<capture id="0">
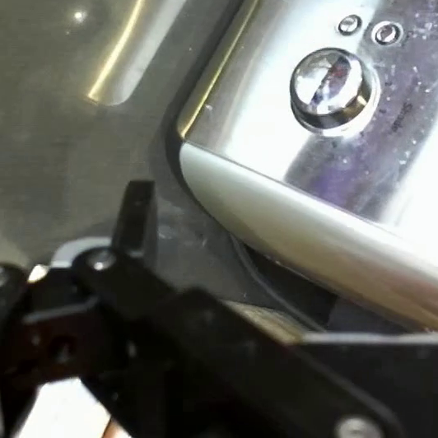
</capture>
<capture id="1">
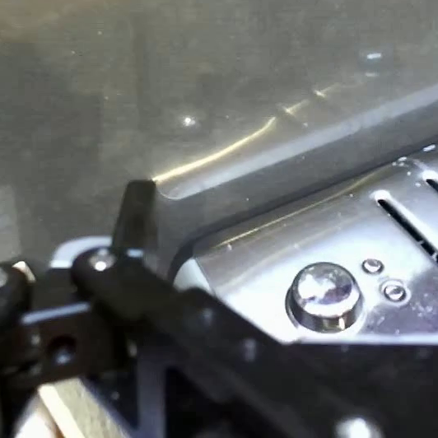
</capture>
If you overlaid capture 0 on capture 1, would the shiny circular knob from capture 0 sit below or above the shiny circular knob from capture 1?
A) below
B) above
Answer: B)
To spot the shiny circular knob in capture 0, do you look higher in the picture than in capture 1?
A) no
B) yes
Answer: B)
